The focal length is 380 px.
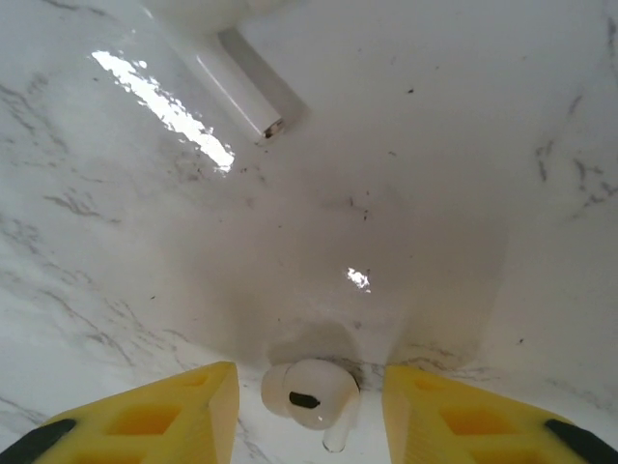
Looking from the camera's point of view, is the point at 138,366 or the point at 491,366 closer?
the point at 491,366

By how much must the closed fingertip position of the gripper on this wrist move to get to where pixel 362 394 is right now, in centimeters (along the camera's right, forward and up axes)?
(1.2, 0.4, -0.7)

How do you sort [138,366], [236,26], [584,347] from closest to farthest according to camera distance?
[236,26] < [584,347] < [138,366]

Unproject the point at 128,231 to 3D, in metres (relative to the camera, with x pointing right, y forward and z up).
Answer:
(-0.040, 0.082, 0.000)

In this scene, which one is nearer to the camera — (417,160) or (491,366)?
(417,160)

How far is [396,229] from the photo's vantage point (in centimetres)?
7.2

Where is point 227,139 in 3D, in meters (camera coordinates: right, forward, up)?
(-0.015, 0.068, 0.017)

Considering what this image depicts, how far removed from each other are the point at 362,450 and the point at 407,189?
3.27 inches

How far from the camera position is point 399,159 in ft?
0.215

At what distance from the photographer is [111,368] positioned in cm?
10.9

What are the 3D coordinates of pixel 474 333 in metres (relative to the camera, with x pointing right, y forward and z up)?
(0.036, 0.082, -0.022)

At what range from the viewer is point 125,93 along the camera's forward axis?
0.067 metres

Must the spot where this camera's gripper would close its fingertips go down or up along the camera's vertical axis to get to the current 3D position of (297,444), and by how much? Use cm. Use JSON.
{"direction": "down", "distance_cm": 2.8}

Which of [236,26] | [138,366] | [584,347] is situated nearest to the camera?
[236,26]

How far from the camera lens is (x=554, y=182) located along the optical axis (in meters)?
0.063

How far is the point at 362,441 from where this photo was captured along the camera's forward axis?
0.108 metres

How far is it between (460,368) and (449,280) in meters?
0.026

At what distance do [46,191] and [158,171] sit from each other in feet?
0.092

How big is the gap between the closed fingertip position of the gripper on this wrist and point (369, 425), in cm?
2.5

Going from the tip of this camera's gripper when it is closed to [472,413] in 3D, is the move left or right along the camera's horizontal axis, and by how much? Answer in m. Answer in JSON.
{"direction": "right", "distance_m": 0.029}

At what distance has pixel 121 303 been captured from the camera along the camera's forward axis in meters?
0.094

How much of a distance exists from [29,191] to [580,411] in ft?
0.445

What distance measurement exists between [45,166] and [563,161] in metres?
0.098

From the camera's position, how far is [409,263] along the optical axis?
0.248ft

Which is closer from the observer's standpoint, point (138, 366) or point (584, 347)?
point (584, 347)

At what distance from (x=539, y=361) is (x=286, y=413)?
0.195 feet

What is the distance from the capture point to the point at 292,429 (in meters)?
0.110
